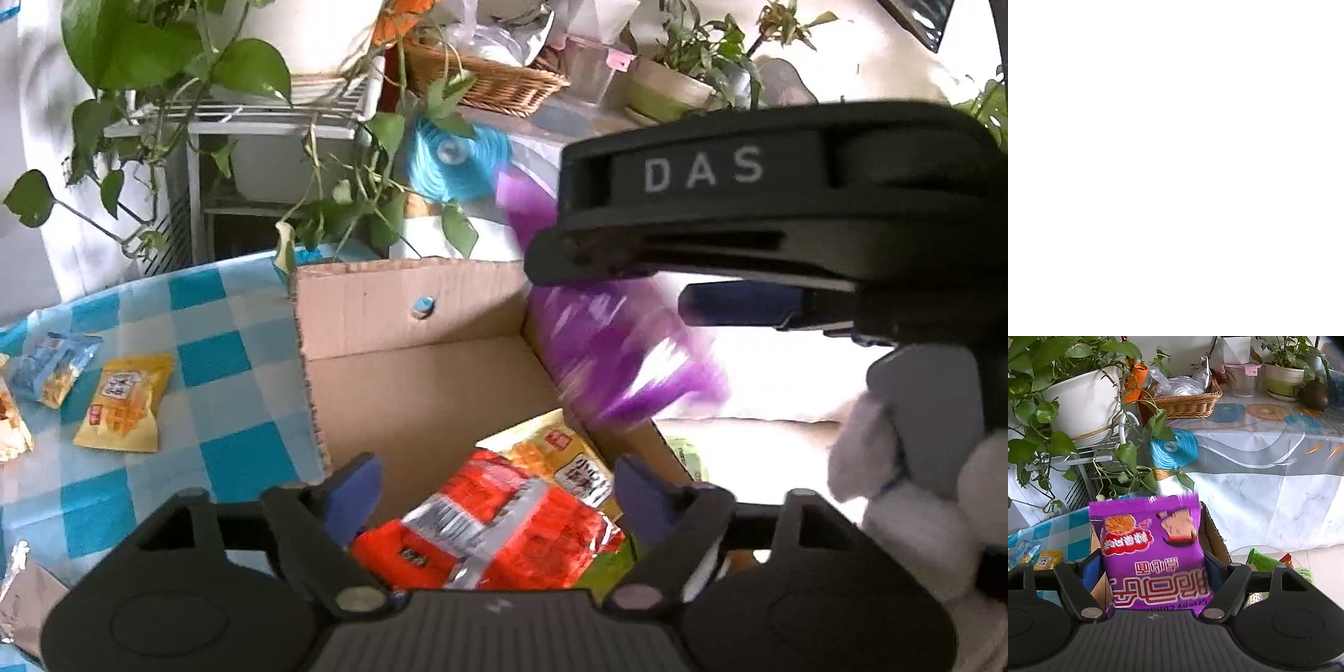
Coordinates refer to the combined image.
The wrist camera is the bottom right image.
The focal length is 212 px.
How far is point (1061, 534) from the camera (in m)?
0.463
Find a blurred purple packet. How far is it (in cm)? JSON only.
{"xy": [1151, 548], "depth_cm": 11.7}
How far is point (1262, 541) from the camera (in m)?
0.560
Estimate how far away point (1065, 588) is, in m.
0.067
